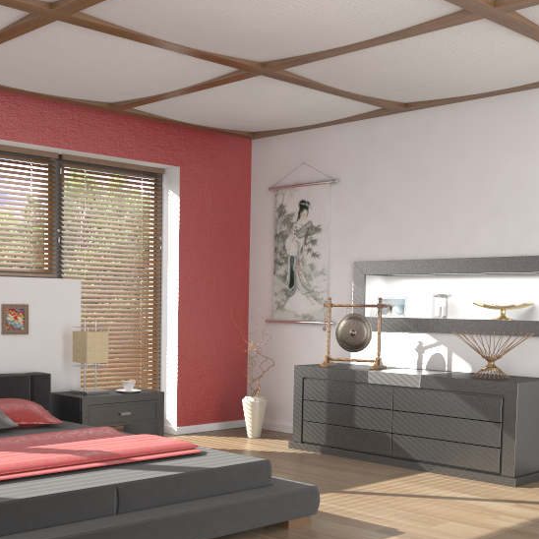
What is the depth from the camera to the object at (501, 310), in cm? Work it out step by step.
Opposite edges: (473, 304), (534, 304)
Real size across the line of sight ≈ 40.5 cm
Size in the image = 534 − 473 = 61 px
Focal length ≈ 870 px
Distance from the camera = focal length × real size ÷ size in the image = 870 × 40.5 ÷ 61 = 577.6 cm
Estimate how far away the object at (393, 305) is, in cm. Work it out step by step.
Opposite edges: (382, 301), (405, 301)
Real size across the line of sight ≈ 17.4 cm
Size in the image = 405 − 382 = 23 px
Distance from the camera = focal length × real size ÷ size in the image = 870 × 17.4 ÷ 23 = 658.2 cm
